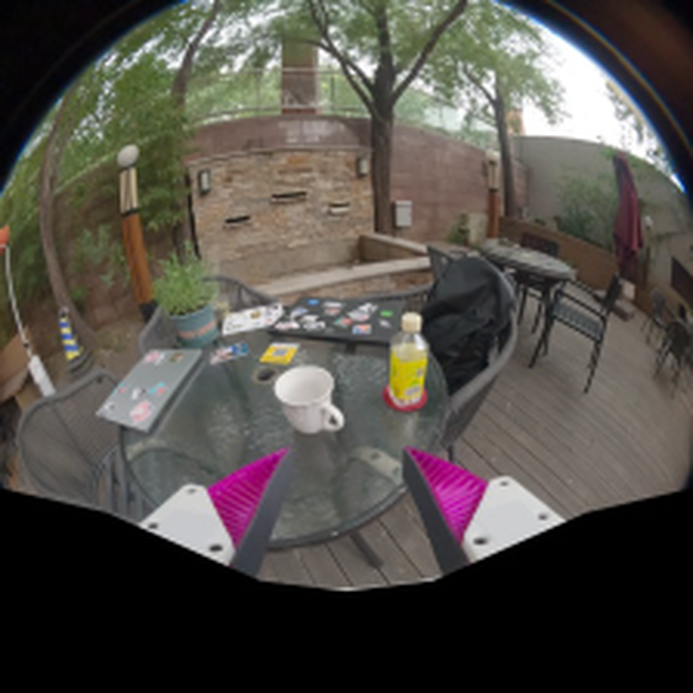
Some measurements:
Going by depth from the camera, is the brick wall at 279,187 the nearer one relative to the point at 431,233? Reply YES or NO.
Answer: YES
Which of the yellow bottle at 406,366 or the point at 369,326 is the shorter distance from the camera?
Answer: the yellow bottle at 406,366
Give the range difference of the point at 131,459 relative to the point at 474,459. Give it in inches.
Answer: -31.7 inches
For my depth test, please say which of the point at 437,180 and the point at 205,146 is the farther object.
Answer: the point at 437,180
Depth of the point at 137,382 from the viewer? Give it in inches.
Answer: 20.3 inches
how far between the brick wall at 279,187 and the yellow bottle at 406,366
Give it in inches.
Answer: 139.2 inches
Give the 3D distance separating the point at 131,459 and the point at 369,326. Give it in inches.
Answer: 25.3 inches
